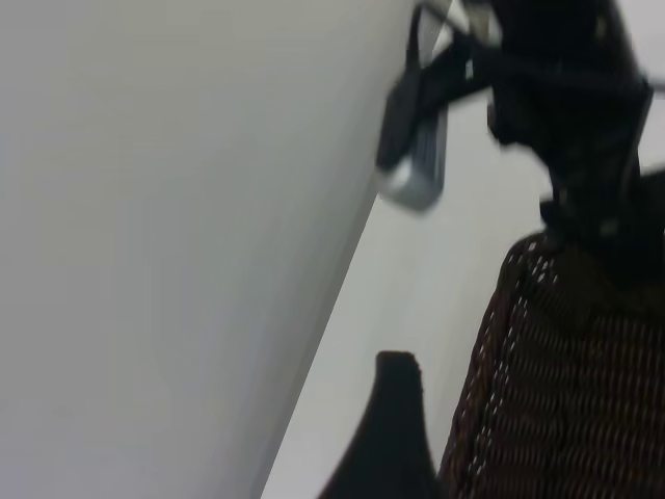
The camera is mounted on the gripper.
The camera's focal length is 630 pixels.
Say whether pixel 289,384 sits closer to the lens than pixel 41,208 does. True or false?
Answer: False.
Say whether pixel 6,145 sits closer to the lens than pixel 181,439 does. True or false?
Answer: True.
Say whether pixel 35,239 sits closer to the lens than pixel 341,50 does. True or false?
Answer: True.
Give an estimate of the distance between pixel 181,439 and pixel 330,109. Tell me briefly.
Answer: About 39.5 cm, straight-line.
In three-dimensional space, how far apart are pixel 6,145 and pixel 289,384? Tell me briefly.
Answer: Just about 42.0 cm.
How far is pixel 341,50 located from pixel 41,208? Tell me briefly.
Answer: Around 38.4 cm.
